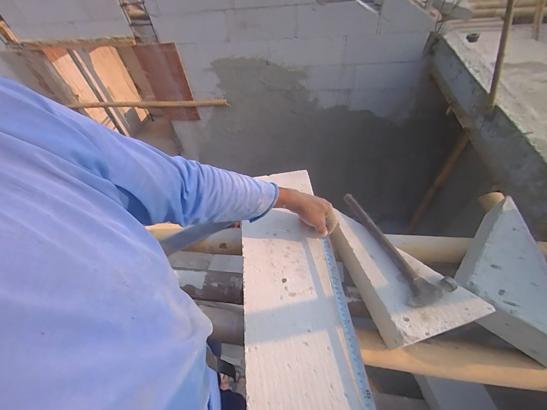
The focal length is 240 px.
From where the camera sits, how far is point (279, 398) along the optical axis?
389 millimetres

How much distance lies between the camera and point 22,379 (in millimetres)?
115

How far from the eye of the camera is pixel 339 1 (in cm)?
156.5

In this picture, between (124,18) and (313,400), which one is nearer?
(313,400)

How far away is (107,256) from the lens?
0.611ft

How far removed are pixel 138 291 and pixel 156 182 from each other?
0.491 ft

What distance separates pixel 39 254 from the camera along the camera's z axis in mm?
139

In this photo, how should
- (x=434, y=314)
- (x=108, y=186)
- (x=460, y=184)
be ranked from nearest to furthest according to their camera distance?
(x=108, y=186) → (x=434, y=314) → (x=460, y=184)

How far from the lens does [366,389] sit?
0.381 meters

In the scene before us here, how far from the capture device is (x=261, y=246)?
0.562 m

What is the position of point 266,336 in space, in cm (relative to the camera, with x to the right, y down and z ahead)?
(-1.4, 24.5, 44.7)

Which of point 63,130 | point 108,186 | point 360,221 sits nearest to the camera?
point 63,130

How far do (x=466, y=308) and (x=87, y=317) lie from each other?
56.8cm

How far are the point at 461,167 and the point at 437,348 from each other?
170.5cm

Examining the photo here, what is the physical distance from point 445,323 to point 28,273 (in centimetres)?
56.4

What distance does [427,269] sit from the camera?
49.7 centimetres

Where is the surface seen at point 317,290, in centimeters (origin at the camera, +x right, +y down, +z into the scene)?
(9.0, 17.4, 48.9)

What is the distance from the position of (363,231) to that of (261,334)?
31.5 centimetres

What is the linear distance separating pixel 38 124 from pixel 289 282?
1.457 ft

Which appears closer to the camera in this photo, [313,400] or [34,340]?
[34,340]

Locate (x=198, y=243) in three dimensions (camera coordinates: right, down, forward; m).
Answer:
(-0.220, 0.113, 0.705)

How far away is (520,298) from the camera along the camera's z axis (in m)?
0.444
